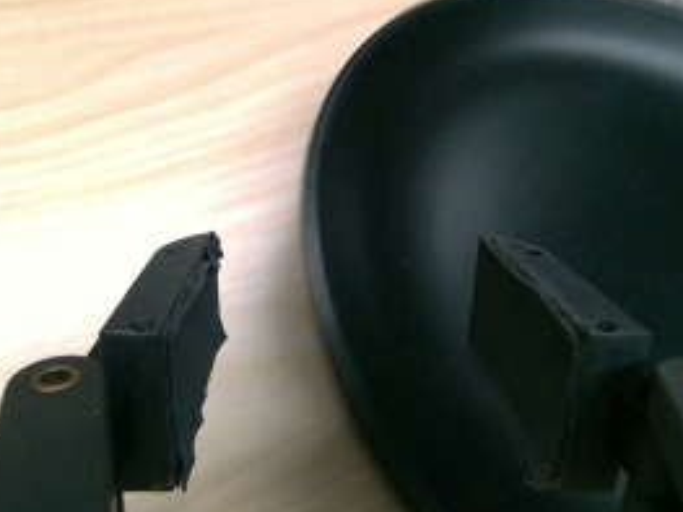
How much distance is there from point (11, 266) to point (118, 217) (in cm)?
3.2

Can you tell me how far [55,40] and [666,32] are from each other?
21.9cm

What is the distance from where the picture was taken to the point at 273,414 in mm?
148

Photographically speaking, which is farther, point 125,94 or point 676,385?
point 125,94

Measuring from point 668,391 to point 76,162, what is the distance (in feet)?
0.54

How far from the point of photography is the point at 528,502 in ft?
0.41

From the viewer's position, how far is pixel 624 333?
0.248ft

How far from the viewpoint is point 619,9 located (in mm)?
206

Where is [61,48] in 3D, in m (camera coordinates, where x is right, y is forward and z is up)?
(-0.100, 0.192, 0.074)

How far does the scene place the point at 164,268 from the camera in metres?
0.09

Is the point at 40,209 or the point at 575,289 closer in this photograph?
the point at 575,289

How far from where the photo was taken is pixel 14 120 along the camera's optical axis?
17.4 cm

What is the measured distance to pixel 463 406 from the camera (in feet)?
0.47

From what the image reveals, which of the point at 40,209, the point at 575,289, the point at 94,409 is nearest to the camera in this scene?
the point at 94,409

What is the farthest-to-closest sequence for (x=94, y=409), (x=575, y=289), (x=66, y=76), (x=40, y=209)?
(x=66, y=76)
(x=40, y=209)
(x=575, y=289)
(x=94, y=409)

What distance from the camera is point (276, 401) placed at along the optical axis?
15.0 cm

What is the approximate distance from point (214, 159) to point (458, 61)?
8.8cm

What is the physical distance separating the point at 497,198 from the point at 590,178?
1.51 inches

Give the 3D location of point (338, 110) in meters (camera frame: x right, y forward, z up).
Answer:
(-0.001, 0.154, 0.040)

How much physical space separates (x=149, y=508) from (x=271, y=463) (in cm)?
3.1

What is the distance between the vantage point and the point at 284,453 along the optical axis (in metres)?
0.14

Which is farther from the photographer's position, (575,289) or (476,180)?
(476,180)

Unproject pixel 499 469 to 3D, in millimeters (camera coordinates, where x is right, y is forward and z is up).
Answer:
(36, 130, -48)
